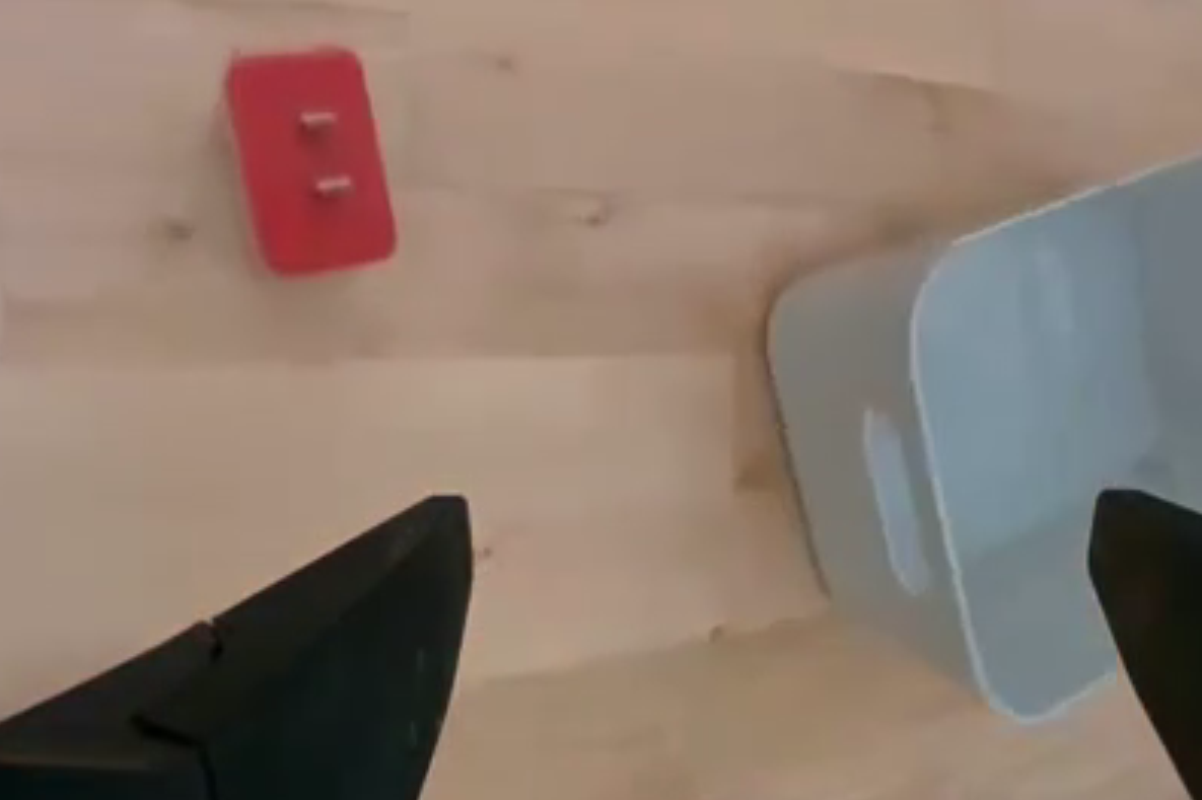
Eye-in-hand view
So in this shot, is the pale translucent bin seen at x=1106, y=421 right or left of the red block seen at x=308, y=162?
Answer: right
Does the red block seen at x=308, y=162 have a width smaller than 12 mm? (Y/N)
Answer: N
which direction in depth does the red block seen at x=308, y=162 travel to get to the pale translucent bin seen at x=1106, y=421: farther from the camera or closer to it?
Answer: farther
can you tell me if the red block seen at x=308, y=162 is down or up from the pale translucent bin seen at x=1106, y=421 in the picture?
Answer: up
